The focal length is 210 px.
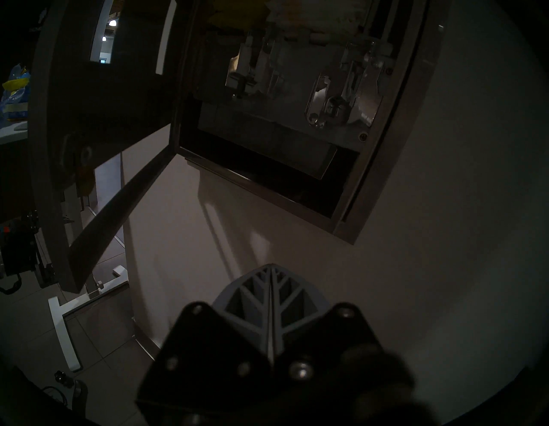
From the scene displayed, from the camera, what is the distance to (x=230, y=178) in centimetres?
29.7

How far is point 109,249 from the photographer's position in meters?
1.36

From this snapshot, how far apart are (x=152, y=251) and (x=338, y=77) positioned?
2.024ft

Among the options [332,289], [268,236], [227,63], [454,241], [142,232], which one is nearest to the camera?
[454,241]

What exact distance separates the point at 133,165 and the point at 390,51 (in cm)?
59.3

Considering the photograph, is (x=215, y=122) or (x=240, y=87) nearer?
(x=240, y=87)

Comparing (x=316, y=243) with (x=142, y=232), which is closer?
(x=316, y=243)

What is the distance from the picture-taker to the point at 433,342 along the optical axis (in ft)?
0.82

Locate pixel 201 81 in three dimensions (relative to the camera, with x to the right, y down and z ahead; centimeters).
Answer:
(-10.4, -19.5, 29.4)

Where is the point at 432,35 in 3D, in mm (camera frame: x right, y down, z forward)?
(178, -193, 171)

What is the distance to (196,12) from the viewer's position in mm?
251

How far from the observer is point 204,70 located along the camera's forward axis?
0.29 m

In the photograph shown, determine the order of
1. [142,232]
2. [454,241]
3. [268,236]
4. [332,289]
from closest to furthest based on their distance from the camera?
1. [454,241]
2. [332,289]
3. [268,236]
4. [142,232]

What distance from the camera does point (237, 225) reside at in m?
0.38

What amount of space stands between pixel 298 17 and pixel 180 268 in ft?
1.82

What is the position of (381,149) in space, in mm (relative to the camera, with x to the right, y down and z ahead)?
(130, -73, 234)

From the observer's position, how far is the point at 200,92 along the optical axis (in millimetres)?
299

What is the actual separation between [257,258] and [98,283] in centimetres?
117.6

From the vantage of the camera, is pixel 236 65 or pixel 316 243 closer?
pixel 236 65

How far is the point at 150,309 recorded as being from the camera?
0.72 meters

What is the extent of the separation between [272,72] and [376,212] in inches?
8.38

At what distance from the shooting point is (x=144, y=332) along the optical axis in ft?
2.75

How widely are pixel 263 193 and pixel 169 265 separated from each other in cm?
42.0
